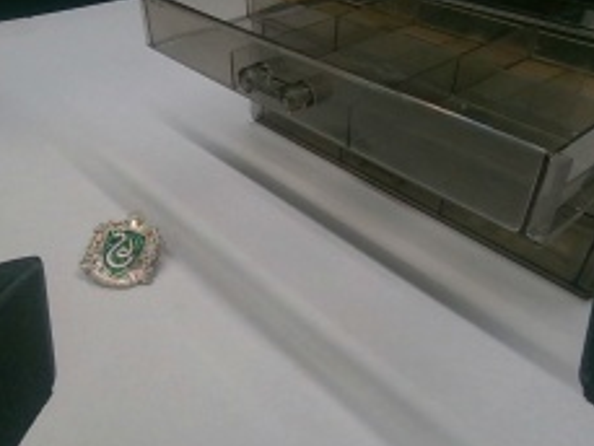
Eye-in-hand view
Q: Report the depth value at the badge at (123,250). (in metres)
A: 0.249
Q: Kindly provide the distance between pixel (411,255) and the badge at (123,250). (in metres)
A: 0.136
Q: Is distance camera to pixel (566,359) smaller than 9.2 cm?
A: no
